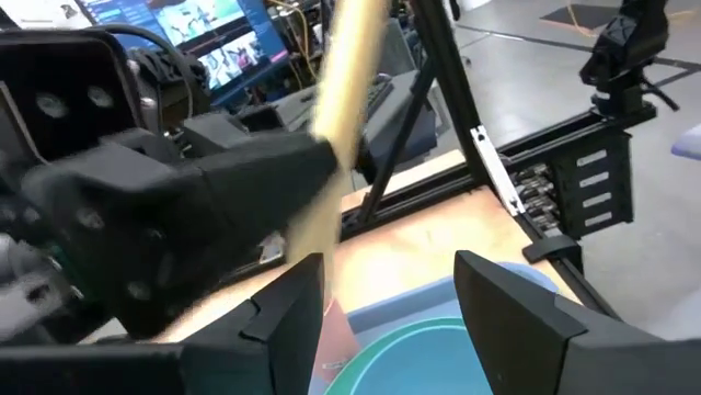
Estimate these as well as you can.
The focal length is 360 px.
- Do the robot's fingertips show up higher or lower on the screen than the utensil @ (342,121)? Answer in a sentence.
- In the picture, the robot's fingertips appear lower than the utensil @ (342,121).
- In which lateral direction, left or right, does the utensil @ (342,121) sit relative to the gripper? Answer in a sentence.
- In this image, the utensil @ (342,121) sits on the gripper's left.
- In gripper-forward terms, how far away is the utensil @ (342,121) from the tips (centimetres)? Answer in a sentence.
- Ignoring sideways offset, the utensil @ (342,121) is ahead of the fingertips along the gripper's pointing direction by 1.9 centimetres.
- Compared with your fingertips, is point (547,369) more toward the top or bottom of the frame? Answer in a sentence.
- Point (547,369) is nearer the bottom of the frame than the fingertips.
